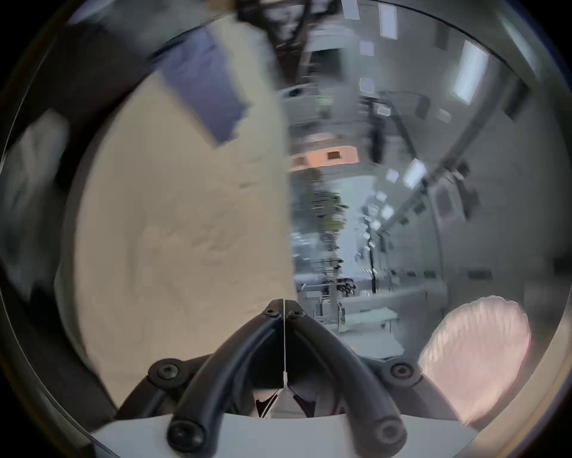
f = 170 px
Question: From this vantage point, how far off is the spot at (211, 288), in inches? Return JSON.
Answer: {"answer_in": 15.5}

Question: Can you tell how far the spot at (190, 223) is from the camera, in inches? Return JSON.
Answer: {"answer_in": 13.5}

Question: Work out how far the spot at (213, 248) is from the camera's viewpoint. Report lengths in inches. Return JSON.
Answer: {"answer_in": 16.4}

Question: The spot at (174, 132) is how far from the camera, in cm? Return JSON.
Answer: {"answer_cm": 27.4}

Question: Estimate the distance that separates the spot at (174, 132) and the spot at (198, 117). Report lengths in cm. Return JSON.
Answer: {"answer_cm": 10.0}

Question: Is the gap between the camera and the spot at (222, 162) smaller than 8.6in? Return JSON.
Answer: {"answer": false}

